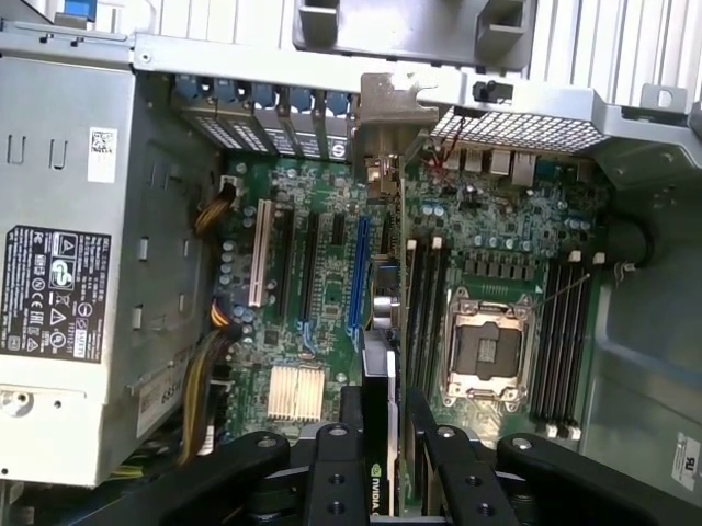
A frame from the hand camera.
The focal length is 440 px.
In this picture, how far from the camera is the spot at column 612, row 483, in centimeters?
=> 9.1 centimeters
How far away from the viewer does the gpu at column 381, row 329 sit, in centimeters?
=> 16.7 centimeters
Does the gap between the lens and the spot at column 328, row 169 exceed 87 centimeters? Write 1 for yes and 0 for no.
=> 0
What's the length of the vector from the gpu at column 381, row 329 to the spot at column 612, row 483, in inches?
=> 3.6 inches
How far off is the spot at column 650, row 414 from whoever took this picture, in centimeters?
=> 29.6 centimeters
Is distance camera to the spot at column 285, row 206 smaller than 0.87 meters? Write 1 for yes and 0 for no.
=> 1
